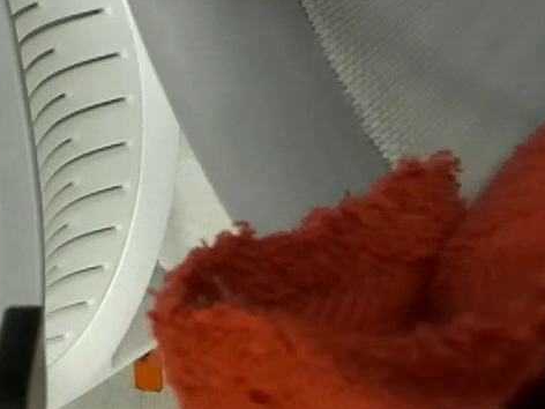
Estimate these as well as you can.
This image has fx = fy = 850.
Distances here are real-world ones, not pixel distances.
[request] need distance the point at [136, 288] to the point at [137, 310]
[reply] 1.2 inches
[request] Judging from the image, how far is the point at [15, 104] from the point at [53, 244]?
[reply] 13.2 inches
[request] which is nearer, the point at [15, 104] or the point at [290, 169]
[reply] the point at [290, 169]
